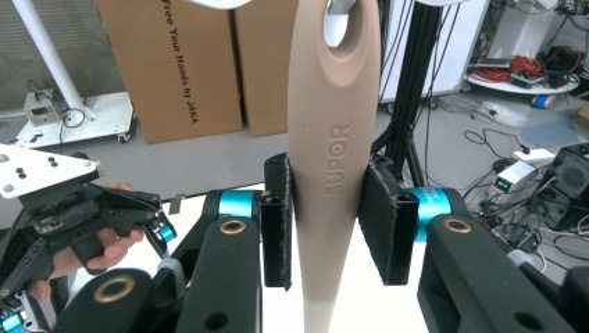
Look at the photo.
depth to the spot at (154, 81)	1.7 m
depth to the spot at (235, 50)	1.8 m
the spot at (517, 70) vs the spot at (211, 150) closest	the spot at (211, 150)
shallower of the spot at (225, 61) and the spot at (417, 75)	the spot at (417, 75)
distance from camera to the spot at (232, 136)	2.0 m
